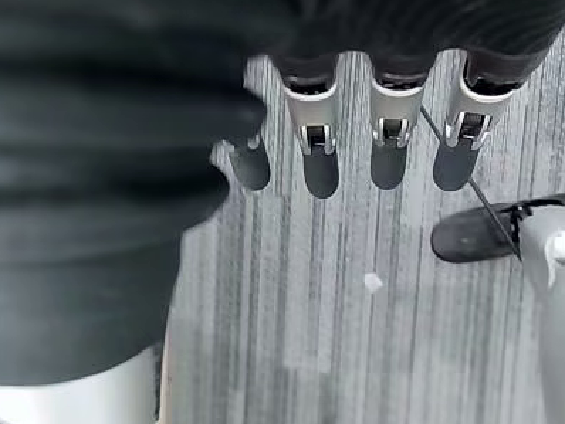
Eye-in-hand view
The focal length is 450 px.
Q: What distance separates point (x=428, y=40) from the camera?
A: Roughly 8.5 centimetres from the viewpoint.
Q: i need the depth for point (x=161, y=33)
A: Depth: 5.3 centimetres.
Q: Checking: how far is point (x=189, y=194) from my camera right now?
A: Approximately 6.3 centimetres.
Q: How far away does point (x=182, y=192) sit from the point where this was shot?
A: Around 6.2 centimetres.
